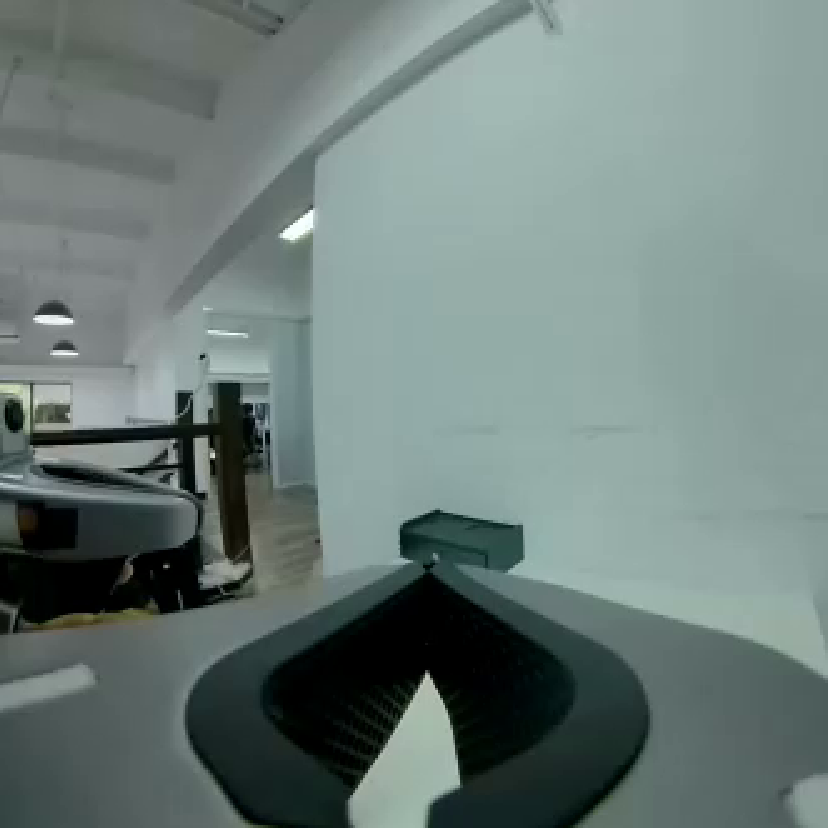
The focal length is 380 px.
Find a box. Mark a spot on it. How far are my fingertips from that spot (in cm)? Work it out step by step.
Where the fingertips would meet: at (413, 564), depth: about 10.7 cm
Box: at (461, 541), depth: about 72.3 cm
Ahead = object depth - fingertip depth = 72.3 - 10.7 = 61.6 cm
Right of the fingertips: about 5.6 cm
Down from the fingertips: about 25.8 cm
Distance = sqrt(ahead^2 + right^2 + down^2) = sqrt(61.6^2 + 5.6^2 + 25.8^2) = 67.0 cm
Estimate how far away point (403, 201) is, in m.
0.99
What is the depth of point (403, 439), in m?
0.99
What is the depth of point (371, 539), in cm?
107.2
